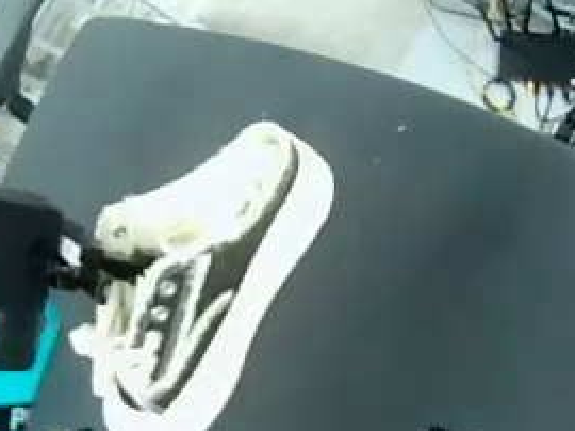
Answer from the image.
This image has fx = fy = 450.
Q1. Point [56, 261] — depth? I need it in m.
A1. about 0.238 m

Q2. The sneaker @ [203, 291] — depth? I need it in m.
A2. about 0.261 m

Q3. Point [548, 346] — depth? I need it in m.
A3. about 0.209 m

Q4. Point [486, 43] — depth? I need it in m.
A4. about 0.971 m

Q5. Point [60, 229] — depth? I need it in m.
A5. about 0.241 m

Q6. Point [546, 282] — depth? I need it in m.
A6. about 0.221 m

